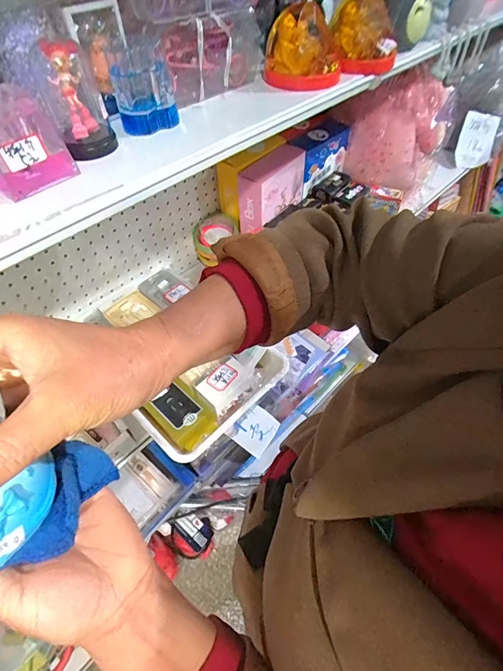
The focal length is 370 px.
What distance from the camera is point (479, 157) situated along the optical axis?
1.408 metres

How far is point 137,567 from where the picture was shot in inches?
9.74

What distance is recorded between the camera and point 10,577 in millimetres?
211

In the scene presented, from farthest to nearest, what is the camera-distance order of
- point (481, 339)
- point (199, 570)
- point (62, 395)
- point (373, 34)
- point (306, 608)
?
1. point (199, 570)
2. point (373, 34)
3. point (306, 608)
4. point (481, 339)
5. point (62, 395)

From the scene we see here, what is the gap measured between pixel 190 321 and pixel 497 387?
180 millimetres

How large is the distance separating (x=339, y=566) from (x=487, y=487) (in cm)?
10.1

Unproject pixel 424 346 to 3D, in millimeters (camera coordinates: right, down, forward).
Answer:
(114, 8, 241)

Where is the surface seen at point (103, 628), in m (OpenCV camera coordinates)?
(-0.090, 0.178, 0.222)

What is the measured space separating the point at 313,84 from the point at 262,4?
0.603 feet

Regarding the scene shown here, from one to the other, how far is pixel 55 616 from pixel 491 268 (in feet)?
1.108

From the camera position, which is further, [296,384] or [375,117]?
[296,384]

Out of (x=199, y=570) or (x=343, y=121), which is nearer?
(x=343, y=121)

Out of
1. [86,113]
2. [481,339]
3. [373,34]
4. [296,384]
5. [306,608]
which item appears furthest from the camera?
[296,384]

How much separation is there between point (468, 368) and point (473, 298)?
40mm

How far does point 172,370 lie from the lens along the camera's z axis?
222 mm

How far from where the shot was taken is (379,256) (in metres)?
0.287

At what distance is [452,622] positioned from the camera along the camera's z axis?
16.4 cm

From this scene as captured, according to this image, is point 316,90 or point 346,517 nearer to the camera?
point 346,517

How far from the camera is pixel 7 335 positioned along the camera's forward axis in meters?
0.177

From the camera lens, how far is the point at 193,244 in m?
0.853

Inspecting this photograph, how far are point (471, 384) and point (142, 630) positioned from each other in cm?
25.7

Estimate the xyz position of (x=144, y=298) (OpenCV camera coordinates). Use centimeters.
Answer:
(-21.8, -7.5, 74.2)

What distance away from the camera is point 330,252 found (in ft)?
0.991
